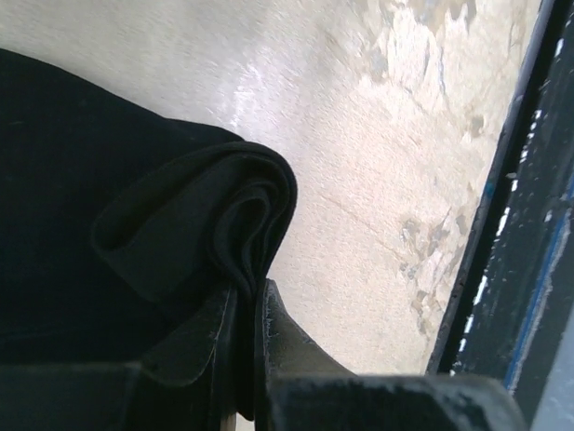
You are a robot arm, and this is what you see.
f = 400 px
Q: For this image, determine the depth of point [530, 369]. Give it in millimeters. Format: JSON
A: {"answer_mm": 296}
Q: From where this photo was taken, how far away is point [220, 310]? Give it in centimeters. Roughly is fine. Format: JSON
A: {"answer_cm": 11}
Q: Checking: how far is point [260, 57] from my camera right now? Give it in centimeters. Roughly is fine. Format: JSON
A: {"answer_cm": 16}
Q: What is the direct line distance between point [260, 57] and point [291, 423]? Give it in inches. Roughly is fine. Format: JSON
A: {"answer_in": 6}
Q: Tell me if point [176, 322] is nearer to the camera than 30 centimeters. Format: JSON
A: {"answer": true}
